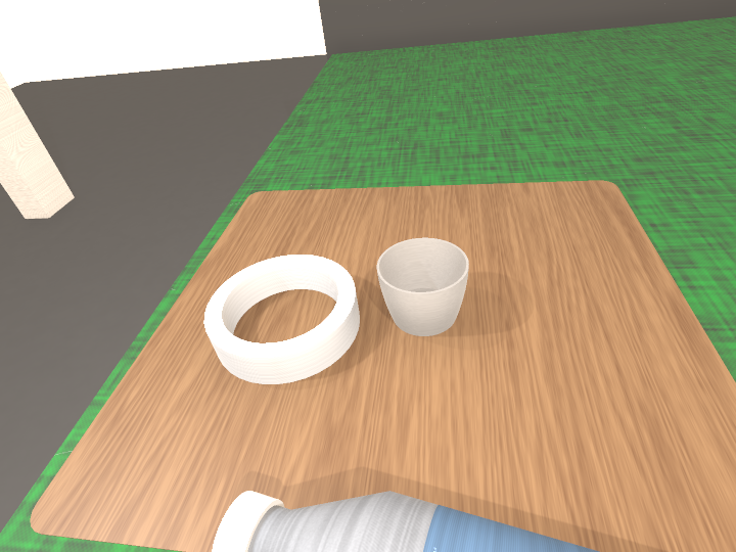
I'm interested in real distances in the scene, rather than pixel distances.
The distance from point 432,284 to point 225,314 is 5.6 in.
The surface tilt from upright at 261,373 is 0°.
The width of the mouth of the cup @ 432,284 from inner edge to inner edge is 2.1 in.
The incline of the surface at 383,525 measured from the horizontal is 18°.
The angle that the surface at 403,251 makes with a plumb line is 4°.
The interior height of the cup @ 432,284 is 1.5 in.
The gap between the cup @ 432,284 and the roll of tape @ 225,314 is 0.7 in.
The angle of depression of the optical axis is 39°.
